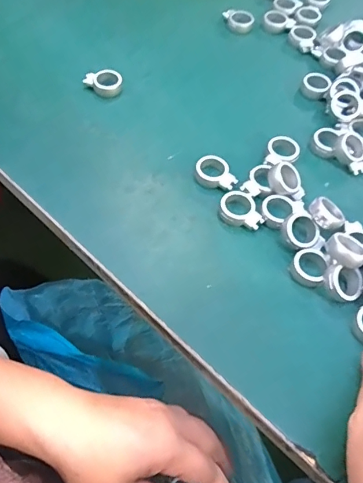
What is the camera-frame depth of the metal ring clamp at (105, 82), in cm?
39.9
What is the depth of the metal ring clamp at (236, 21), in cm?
45.6
